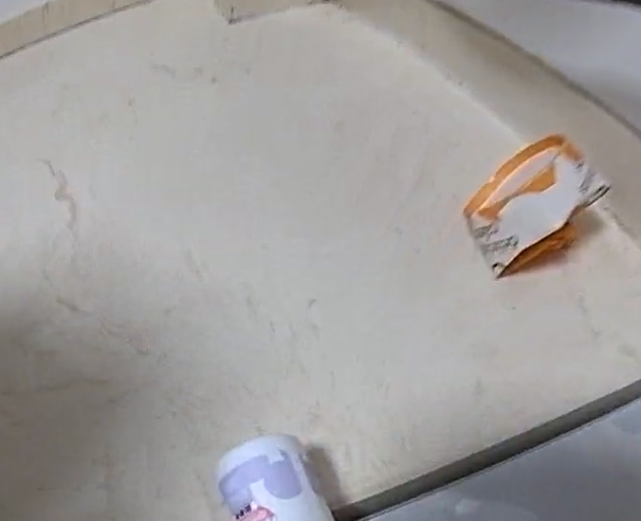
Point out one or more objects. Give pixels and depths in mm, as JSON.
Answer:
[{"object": "small white bottle", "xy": [280, 512], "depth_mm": 121}, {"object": "crumpled orange-and-white wrapper", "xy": [536, 204], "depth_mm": 180}, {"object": "cream stone counter", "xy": [190, 228], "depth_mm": 246}]

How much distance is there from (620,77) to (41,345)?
24.9 cm

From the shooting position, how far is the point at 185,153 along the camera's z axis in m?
0.292

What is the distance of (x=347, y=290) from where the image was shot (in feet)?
0.685

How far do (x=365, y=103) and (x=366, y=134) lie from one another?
33mm

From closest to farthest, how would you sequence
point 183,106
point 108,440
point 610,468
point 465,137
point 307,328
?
point 610,468, point 108,440, point 307,328, point 465,137, point 183,106

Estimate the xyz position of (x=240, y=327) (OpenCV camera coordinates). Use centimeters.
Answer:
(-2.8, 2.3, 20.1)

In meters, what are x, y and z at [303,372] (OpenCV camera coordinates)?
(-0.005, 0.036, 0.184)

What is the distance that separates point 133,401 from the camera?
0.182 meters

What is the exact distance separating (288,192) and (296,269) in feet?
0.164

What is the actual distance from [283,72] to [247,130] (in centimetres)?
7.2

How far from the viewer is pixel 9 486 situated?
0.161 metres

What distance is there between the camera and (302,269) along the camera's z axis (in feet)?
0.718

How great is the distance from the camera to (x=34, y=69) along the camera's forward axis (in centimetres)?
45.0

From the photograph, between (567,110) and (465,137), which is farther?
(465,137)

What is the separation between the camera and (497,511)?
0.145 meters

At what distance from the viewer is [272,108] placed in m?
0.317

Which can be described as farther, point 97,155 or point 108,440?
point 97,155
